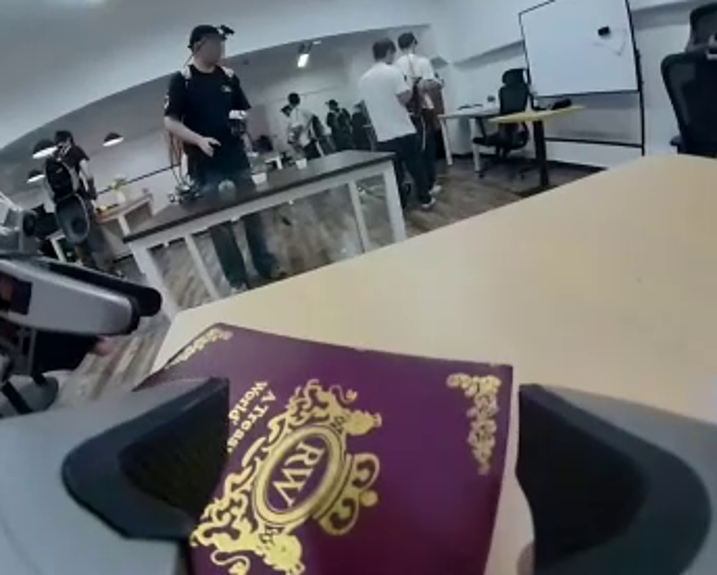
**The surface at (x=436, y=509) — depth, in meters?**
about 0.10 m

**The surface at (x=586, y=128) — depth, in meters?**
about 2.31 m

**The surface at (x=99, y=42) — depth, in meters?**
about 2.49 m

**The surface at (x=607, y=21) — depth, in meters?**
about 1.44 m

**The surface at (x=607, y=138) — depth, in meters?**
about 2.15 m

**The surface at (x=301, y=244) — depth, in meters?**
about 2.73 m

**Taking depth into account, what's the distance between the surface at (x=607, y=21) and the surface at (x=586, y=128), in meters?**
about 1.03 m

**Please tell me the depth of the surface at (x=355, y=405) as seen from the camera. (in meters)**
about 0.15 m

